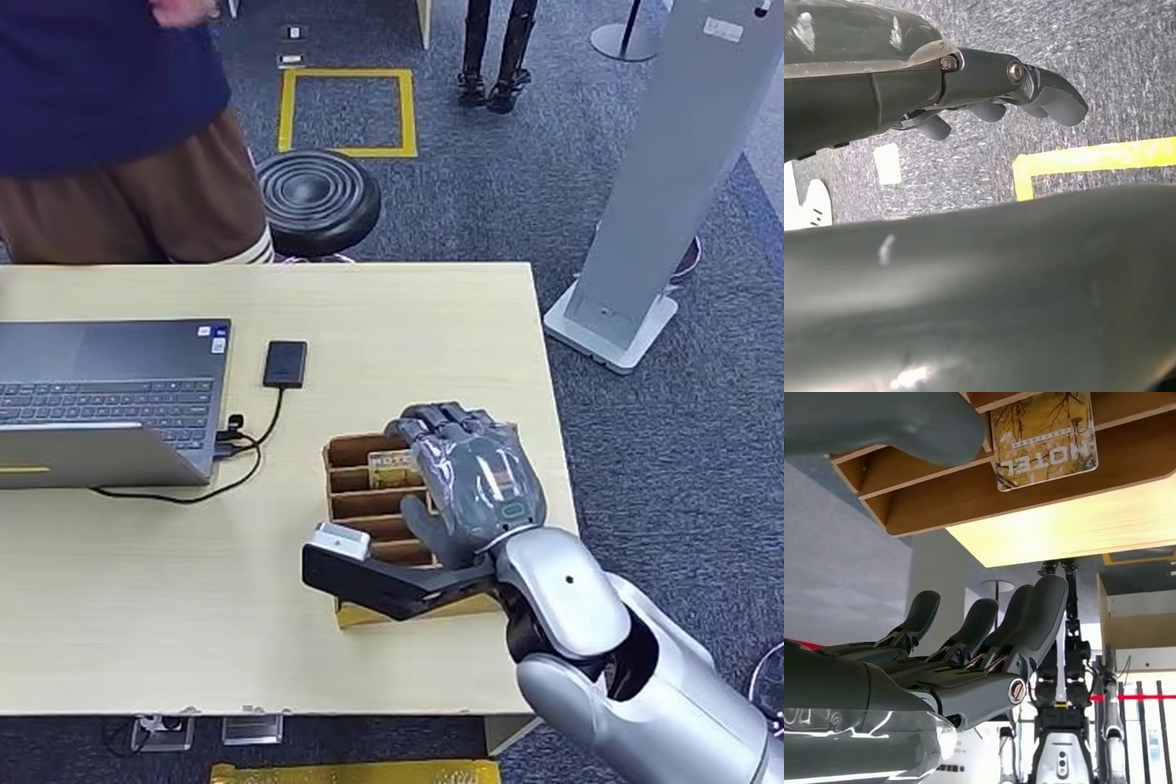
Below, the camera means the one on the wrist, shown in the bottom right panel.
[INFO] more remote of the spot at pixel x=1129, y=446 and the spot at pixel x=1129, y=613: the spot at pixel x=1129, y=613
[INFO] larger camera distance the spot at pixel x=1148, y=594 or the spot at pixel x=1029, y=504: the spot at pixel x=1148, y=594
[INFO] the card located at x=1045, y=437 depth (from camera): 6.7 in
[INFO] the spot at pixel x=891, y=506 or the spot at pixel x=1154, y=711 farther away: the spot at pixel x=1154, y=711
